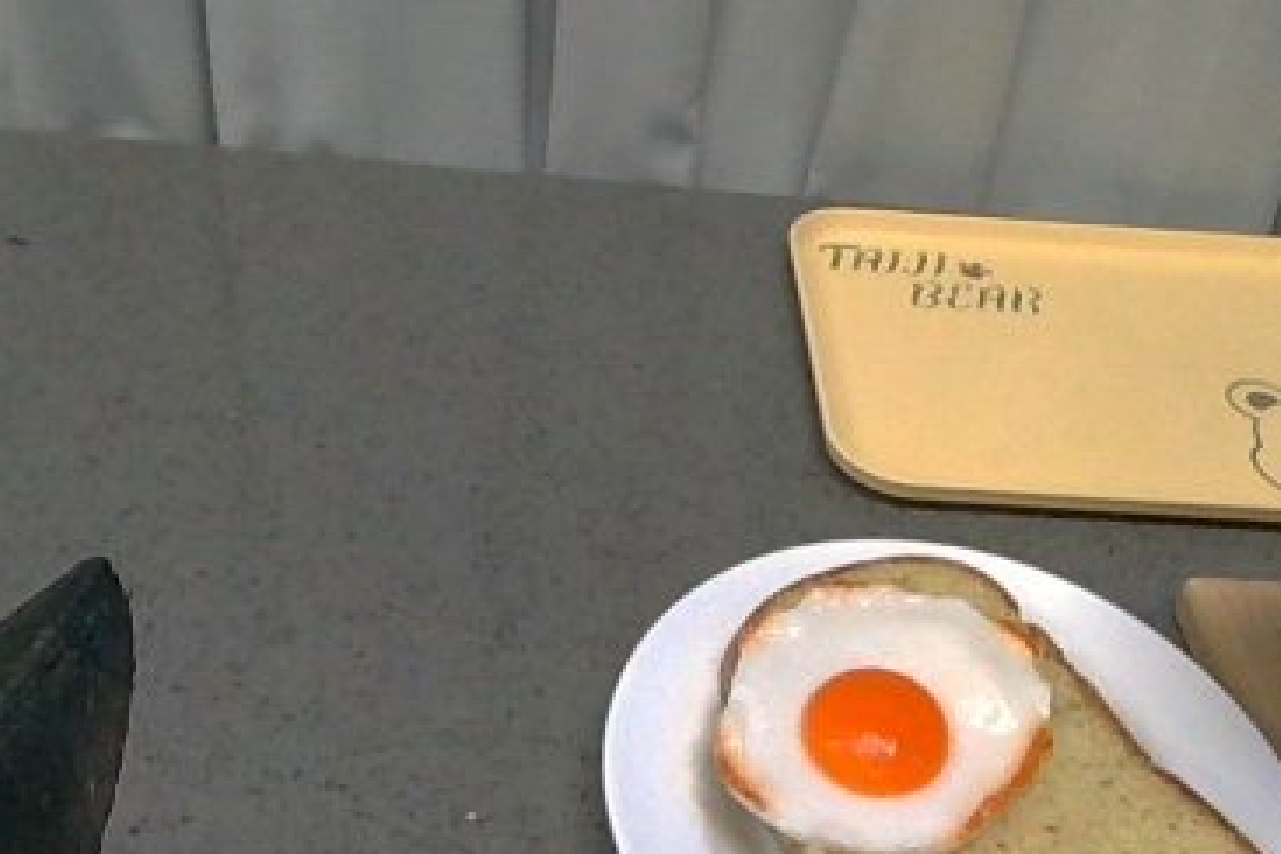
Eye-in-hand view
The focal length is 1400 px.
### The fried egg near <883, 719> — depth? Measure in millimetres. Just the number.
378

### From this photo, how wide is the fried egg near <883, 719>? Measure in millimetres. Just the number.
86

